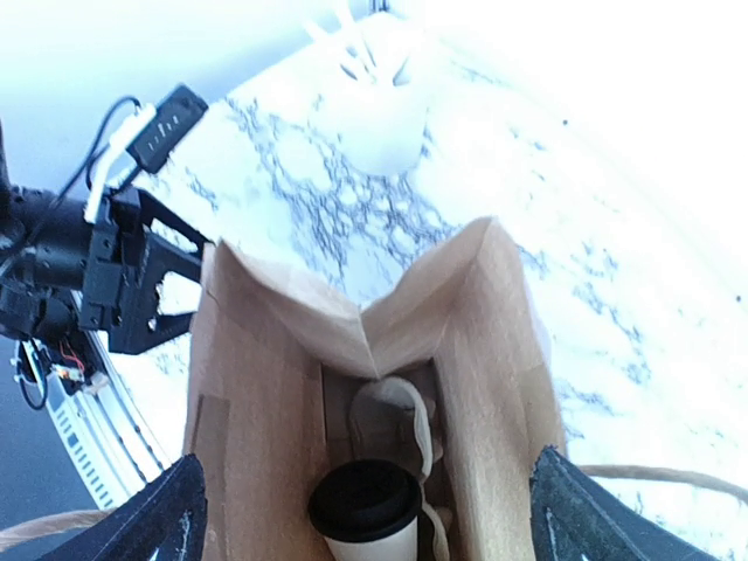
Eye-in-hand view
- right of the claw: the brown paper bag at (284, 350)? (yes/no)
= No
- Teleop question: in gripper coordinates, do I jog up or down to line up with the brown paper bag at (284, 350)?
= down
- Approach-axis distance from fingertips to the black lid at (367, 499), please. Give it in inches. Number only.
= 4.3
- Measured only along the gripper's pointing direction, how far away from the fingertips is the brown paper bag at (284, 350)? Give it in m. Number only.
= 0.138
